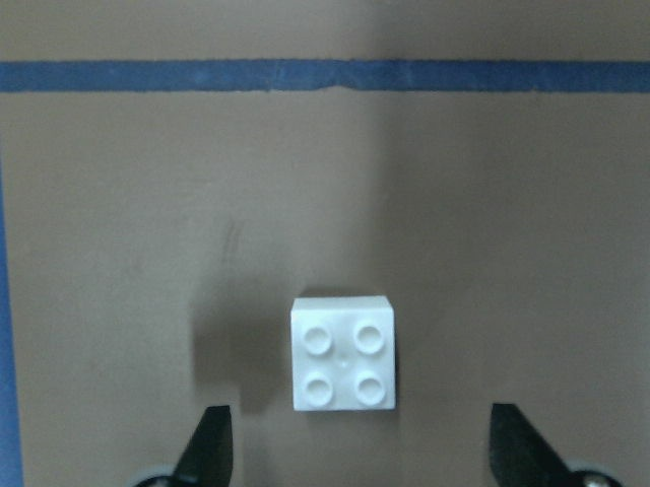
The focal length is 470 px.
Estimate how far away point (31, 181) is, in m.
0.163
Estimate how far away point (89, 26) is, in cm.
15.8
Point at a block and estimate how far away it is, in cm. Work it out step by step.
Pixel: (341, 335)
Opposite edges: (342, 298), (344, 409)
Apparent size = √((344 - 342)² + (409 - 298)²) = 111 px
True size ≈ 3.6 cm
Depth = focal length × true size / apparent size = 470 × 3.6 / 111 = 15.2 cm
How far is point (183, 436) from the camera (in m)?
0.172
